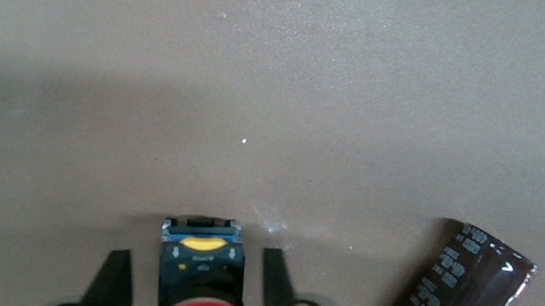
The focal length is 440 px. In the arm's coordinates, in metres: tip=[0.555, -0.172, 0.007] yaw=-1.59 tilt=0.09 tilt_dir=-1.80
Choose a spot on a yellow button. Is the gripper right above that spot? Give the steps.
Yellow button: pixel (196, 243)
Going straight down, the gripper lands at: (197, 273)
Offset right in the image ≈ 0.001 m
Offset up in the image ≈ 0.015 m
Image right, in the arm's axes = (cos(yaw), sin(yaw)) = (cos(-1.59), sin(-1.59)) = (-0.019, -1.000)
Image up, in the arm's axes = (-sin(yaw), cos(yaw)) = (1.000, -0.019)
Move = offset right * image right + offset up * image up = 0.001 * (-0.019, -1.000) + 0.015 * (1.000, -0.019) = (0.015, -0.001) m
Goal = tip + move = (0.555, -0.172) + (0.015, -0.001) = (0.570, -0.173) m
Length of the move = sqrt(0.015^2 + (-0.001)^2) = 0.015 m
Lined up (within 0.02 m)? 0.015 < 0.02, so yes
